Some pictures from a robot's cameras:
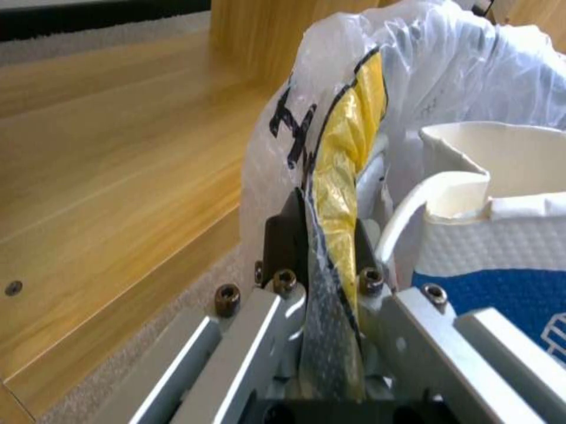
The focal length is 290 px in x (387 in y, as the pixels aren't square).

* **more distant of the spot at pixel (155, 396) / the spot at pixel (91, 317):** The spot at pixel (91, 317).
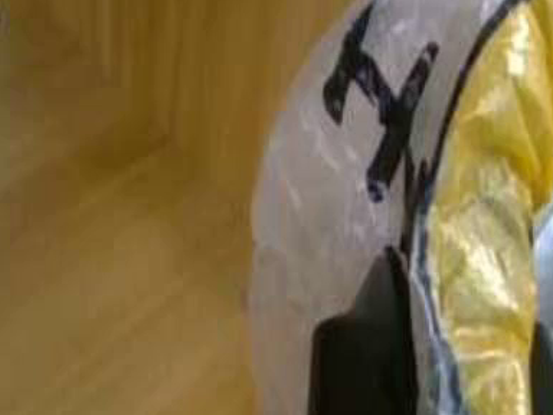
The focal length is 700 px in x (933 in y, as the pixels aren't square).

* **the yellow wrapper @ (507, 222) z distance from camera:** 0.118 m.
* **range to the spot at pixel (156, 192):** 0.455 m.
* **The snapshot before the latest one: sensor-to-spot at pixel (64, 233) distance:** 0.345 m.
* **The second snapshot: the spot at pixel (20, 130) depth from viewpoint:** 0.468 m.
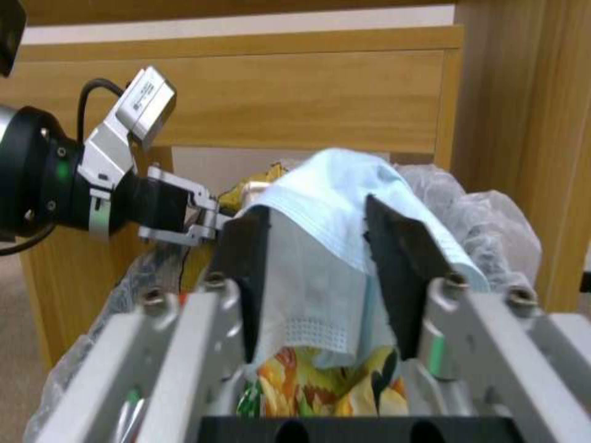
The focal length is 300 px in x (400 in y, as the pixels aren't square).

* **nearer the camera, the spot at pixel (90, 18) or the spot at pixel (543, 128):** The spot at pixel (543, 128).
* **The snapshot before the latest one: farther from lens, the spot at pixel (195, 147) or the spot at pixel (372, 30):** The spot at pixel (195, 147).
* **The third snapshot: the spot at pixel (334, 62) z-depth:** 0.303 m.
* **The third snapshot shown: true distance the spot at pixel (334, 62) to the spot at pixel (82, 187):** 0.235 m.
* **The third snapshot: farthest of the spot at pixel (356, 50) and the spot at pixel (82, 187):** The spot at pixel (356, 50).
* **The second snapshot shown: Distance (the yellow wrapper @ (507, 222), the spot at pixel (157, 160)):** 0.373 m.
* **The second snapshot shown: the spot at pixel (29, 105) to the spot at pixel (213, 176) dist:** 0.127 m.
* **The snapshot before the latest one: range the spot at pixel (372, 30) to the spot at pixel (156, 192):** 0.318 m.
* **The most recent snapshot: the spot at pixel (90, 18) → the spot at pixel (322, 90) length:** 0.649 m.
